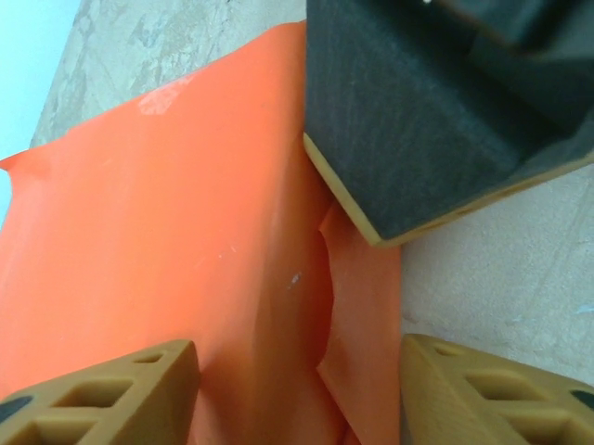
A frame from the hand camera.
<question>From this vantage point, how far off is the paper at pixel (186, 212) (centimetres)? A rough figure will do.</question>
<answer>11</answer>
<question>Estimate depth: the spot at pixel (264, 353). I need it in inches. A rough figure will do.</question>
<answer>3</answer>
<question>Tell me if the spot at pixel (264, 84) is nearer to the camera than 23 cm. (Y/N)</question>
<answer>Y.</answer>
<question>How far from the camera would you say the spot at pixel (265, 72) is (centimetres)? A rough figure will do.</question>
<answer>11</answer>
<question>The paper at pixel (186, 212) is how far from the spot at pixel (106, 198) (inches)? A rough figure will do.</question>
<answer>2</answer>
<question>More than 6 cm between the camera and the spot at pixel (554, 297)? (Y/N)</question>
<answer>Y.</answer>
